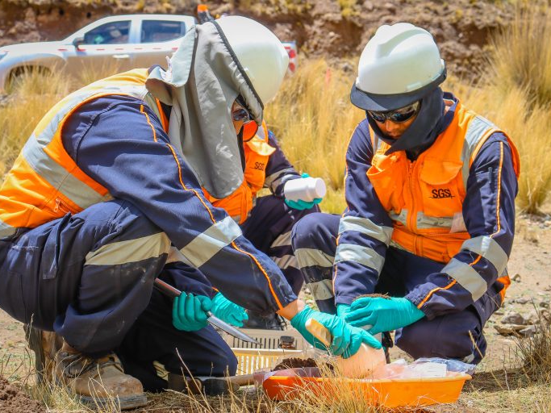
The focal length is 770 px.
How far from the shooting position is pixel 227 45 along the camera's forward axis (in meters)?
2.72

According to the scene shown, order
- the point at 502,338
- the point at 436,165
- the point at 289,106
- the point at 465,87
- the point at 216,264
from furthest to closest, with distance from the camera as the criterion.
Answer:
1. the point at 465,87
2. the point at 289,106
3. the point at 502,338
4. the point at 436,165
5. the point at 216,264

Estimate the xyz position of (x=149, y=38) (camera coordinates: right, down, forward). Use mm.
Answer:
(-2024, -2705, 12304)

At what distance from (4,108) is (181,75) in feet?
18.6

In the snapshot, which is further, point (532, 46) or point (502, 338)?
point (532, 46)

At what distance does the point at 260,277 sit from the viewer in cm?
253

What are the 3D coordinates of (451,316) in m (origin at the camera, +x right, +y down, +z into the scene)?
(0.75, 0.47, 3.26)

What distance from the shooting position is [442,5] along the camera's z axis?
1677 centimetres

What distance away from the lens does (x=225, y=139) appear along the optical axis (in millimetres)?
2783

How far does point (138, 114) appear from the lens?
2.66 m

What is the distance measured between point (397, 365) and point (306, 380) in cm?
41

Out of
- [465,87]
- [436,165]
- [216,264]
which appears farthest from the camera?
[465,87]

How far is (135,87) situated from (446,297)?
4.96 ft

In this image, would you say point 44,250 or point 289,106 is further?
point 289,106

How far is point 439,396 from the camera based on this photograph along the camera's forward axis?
105 inches

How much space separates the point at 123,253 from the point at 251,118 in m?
0.72

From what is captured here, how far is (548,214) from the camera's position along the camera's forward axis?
6.73 m

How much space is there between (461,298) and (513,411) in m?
0.55

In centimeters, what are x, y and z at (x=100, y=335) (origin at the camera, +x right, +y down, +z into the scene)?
(-64, 47, 278)

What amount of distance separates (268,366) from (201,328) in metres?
0.62

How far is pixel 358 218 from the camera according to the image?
3479mm

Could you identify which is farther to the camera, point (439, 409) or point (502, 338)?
point (502, 338)

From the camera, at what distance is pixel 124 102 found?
2689 millimetres
